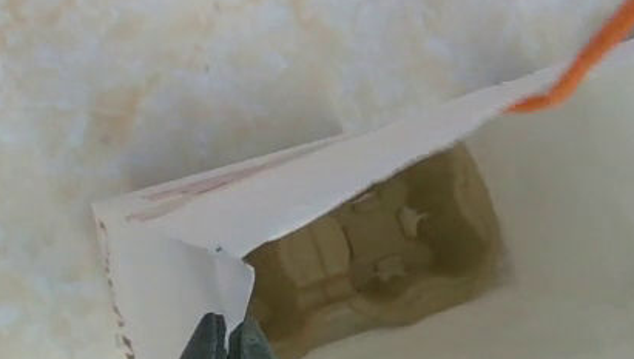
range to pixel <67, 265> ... 414 millimeters
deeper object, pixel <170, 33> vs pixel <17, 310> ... pixel <170, 33>
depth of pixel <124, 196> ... 434 millimeters
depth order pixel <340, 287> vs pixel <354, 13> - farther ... pixel <354, 13>
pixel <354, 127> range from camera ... 496 millimeters
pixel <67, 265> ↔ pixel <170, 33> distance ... 175 millimeters
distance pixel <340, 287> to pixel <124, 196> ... 155 millimeters
